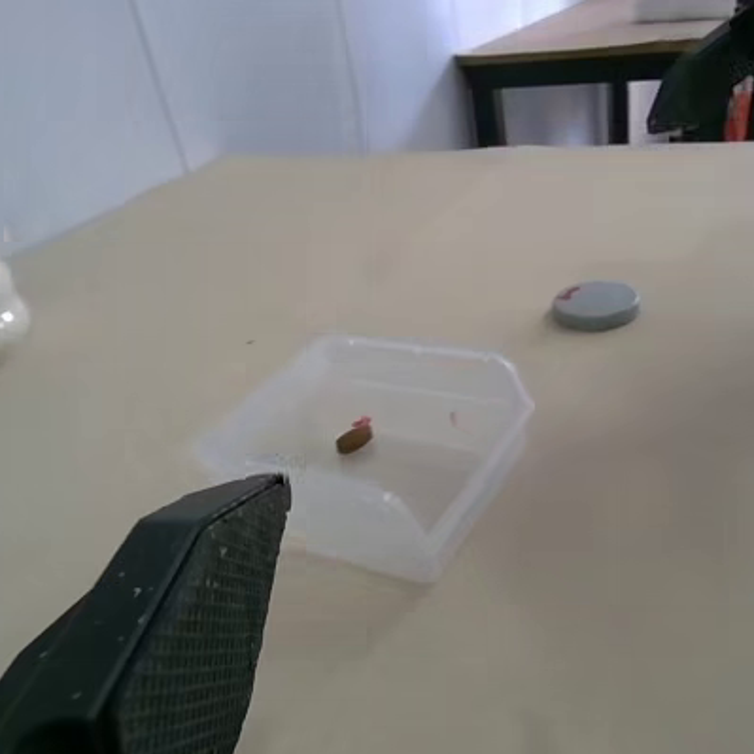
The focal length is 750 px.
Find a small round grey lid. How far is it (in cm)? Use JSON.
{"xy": [598, 303], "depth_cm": 45.4}
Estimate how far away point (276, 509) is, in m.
0.098
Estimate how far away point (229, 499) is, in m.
0.086
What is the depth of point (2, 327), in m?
0.508
